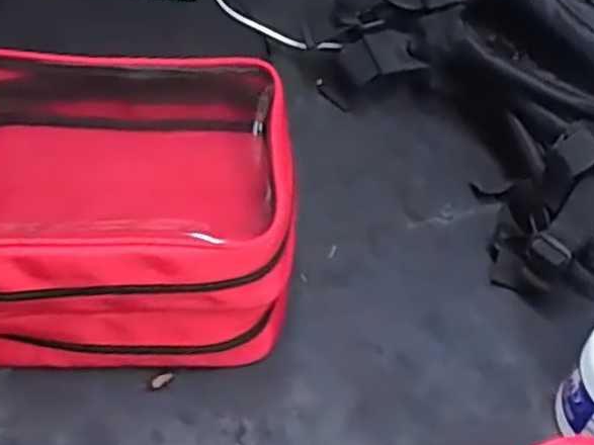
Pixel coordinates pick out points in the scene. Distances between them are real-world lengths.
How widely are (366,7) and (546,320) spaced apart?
337 mm

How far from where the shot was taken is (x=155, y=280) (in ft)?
1.56

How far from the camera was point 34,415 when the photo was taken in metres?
0.54

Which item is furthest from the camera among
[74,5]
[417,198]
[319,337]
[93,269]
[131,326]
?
[74,5]

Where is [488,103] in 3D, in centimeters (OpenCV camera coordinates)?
(17.2, -10.7, 67.8)

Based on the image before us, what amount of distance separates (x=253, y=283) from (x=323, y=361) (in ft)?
0.38

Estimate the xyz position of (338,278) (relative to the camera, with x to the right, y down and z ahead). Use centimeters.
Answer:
(3.4, 4.5, 61.8)

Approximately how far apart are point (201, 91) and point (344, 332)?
208 millimetres

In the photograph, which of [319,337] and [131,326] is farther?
[319,337]

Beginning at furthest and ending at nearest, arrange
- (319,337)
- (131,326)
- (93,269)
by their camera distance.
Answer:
(319,337) → (131,326) → (93,269)

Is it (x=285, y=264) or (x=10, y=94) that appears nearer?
(x=285, y=264)

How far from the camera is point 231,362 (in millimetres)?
566

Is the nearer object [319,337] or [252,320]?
[252,320]

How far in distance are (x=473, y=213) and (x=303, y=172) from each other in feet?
0.52

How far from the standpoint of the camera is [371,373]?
0.56 meters

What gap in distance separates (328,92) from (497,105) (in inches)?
6.64

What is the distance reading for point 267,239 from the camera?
465 mm

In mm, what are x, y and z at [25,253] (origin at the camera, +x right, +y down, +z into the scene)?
(-154, 17, 459)

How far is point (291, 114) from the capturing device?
736 millimetres

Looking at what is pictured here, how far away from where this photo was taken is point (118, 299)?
0.49m

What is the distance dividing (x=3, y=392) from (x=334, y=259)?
0.26m

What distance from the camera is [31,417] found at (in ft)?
1.77

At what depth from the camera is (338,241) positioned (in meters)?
0.65
